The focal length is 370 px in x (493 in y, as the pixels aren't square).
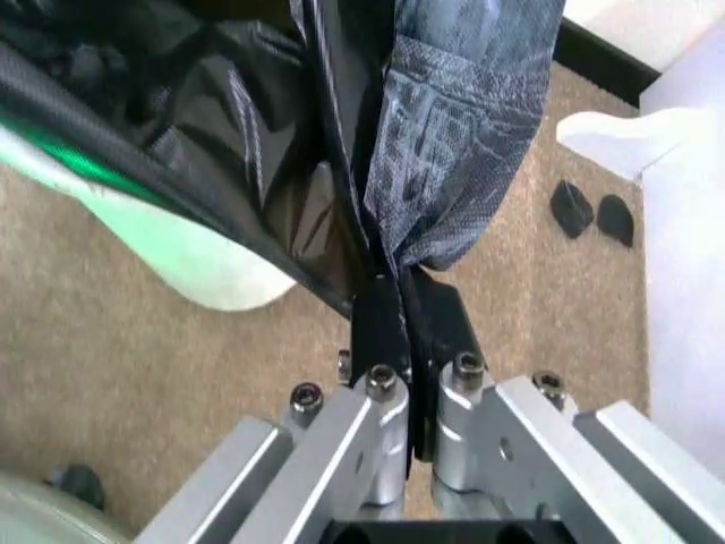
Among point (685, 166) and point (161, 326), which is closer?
point (161, 326)

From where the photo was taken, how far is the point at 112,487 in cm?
33.5

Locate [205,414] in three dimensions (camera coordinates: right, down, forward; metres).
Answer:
(-0.154, 0.105, 0.368)

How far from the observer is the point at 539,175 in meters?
0.535

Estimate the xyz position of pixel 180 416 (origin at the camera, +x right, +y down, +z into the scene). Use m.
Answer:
(-0.176, 0.105, 0.362)

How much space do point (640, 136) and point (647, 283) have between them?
158mm

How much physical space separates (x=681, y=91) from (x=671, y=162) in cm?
8.3

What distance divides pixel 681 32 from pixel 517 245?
333 millimetres

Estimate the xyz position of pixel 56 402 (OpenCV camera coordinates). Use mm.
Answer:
(-283, 90, 340)

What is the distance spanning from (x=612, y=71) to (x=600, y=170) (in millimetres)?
130

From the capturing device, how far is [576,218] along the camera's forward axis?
529 millimetres

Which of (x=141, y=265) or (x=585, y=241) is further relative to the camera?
(x=585, y=241)

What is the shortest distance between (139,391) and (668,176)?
701mm

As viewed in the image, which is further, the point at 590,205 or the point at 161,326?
the point at 590,205

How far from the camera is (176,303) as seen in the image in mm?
385

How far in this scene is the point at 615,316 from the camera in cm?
50.8

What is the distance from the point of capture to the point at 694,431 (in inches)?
16.18

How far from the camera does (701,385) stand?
1.363ft

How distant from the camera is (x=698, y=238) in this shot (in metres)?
0.458

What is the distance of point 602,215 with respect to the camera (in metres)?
0.544

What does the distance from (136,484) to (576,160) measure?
0.644m
